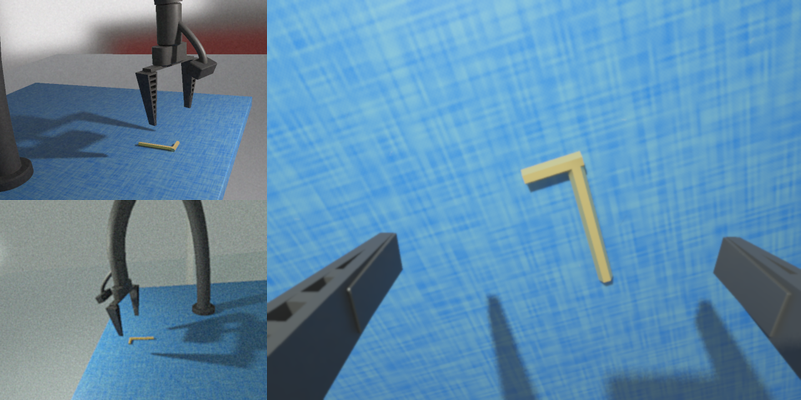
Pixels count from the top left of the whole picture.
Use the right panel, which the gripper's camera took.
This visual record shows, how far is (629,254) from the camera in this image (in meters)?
0.20

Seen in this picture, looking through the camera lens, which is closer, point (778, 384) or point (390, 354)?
point (390, 354)

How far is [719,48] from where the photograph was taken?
0.497 feet

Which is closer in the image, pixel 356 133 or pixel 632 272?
pixel 356 133

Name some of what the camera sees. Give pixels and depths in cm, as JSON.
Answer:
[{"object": "hex key", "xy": [582, 203], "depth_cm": 17.2}]

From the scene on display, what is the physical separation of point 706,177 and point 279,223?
24.3 cm

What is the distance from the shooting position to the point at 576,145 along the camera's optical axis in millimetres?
167

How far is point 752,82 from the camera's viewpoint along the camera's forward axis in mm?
159

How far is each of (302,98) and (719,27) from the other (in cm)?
20.2

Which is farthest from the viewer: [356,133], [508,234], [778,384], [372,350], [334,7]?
[778,384]

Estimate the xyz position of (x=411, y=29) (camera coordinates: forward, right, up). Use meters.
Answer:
(0.142, -0.056, 0.078)

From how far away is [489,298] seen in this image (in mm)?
204

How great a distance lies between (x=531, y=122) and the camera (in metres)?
0.16

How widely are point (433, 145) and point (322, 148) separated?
57 mm

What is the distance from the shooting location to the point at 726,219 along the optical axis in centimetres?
19.0

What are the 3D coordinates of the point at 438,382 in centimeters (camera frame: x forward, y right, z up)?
(23.3, -7.1, -13.6)

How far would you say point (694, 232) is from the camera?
0.19m

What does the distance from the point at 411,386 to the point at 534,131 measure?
209mm
